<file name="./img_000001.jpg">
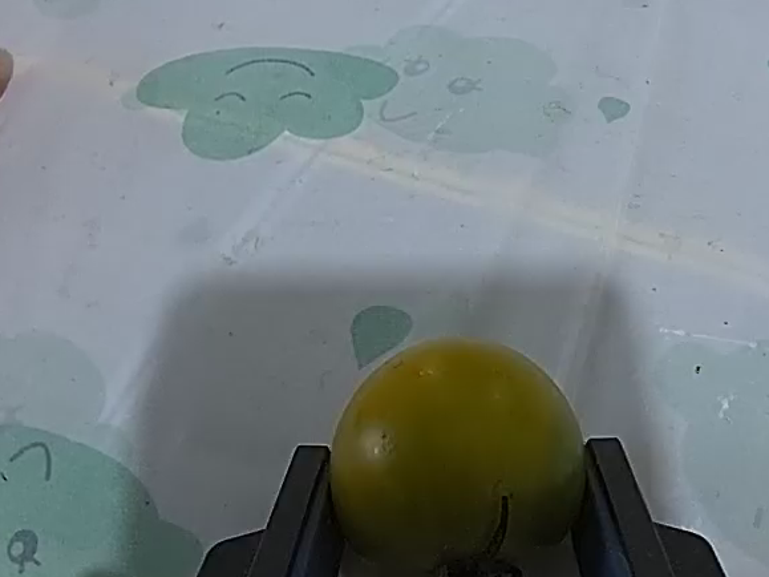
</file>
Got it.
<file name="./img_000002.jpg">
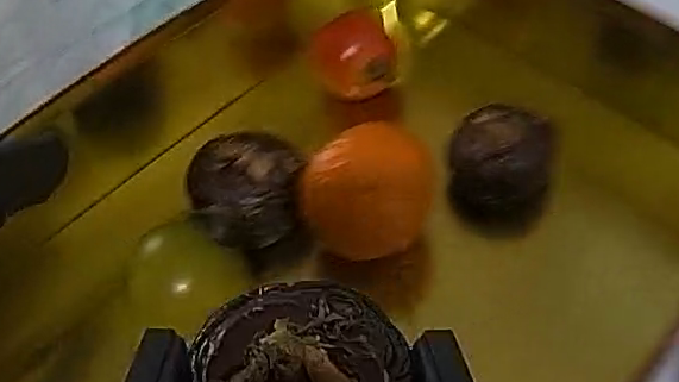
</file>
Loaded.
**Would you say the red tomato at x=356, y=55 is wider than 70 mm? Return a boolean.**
False

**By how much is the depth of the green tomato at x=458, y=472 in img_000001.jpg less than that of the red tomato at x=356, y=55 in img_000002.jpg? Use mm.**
150 mm.

